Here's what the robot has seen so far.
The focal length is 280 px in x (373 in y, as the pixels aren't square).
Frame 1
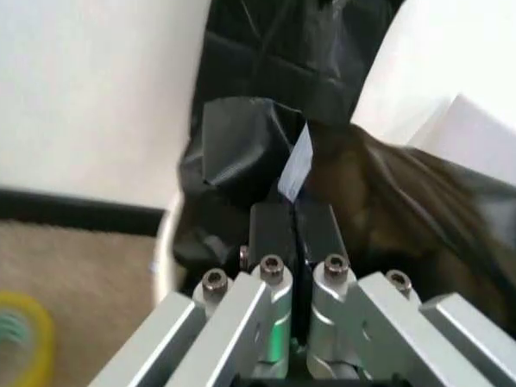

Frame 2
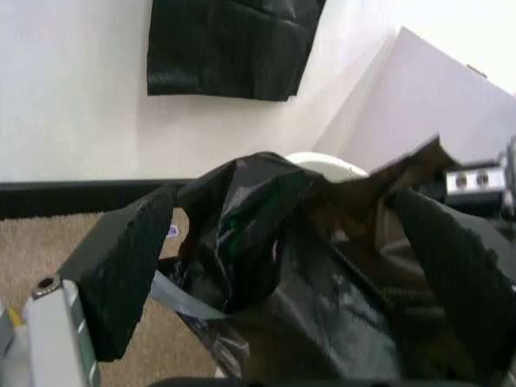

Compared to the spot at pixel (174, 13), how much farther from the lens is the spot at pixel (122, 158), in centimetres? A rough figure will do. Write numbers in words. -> Twelve centimetres.
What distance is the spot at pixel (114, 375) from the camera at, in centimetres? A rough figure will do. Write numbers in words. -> Thirty-six centimetres.
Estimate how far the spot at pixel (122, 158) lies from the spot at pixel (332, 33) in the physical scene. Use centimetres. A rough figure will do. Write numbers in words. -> Forty-five centimetres.
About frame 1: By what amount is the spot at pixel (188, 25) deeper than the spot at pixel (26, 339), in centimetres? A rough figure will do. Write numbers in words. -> Seven centimetres.
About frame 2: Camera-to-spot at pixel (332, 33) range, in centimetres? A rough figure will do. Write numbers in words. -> Fifty-eight centimetres.
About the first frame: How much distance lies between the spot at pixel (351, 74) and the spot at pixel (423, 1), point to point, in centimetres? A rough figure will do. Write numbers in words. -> Sixteen centimetres.
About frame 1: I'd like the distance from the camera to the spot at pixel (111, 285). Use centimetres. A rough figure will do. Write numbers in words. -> Forty-five centimetres.
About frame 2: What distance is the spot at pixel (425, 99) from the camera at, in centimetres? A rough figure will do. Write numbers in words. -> Sixty-two centimetres.
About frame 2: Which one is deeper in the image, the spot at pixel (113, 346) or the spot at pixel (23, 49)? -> The spot at pixel (23, 49).
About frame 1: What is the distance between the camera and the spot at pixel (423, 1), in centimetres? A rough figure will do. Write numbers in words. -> Forty-nine centimetres.
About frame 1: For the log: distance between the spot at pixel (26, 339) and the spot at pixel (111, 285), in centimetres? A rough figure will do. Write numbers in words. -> Thirteen centimetres.
